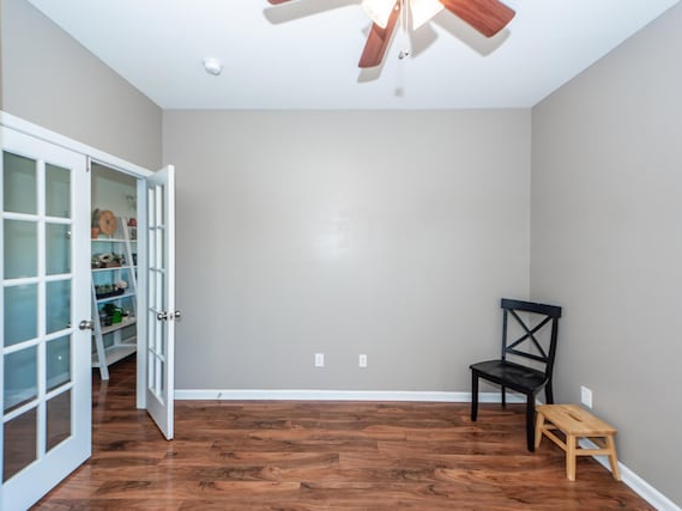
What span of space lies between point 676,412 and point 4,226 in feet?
11.7

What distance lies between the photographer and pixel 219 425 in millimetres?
2443

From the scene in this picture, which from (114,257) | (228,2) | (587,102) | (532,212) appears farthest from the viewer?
(114,257)

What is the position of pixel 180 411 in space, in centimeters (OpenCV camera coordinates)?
(-138, 134, 265)

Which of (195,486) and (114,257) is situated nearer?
(195,486)

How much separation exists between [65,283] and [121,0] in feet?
5.29

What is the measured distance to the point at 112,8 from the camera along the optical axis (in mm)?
1651

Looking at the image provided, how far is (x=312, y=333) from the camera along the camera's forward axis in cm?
287

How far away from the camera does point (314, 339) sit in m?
2.87

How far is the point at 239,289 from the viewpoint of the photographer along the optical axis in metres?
2.85

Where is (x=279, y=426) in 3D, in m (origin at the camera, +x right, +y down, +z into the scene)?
(-0.48, 1.35, 2.43)

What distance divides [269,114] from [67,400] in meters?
2.59

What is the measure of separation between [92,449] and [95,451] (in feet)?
0.12

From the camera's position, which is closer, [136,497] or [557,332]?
[136,497]

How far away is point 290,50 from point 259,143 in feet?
3.22

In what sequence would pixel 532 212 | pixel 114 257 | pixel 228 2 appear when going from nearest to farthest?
pixel 228 2, pixel 532 212, pixel 114 257

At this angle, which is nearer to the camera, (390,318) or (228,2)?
(228,2)

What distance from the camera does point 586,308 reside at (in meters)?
2.18

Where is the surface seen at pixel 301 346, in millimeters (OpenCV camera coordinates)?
(-369, 845, 2867)

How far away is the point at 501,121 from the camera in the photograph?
2.81 meters

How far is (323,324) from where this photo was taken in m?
2.87

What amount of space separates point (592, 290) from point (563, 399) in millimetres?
895

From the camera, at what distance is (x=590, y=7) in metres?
1.64
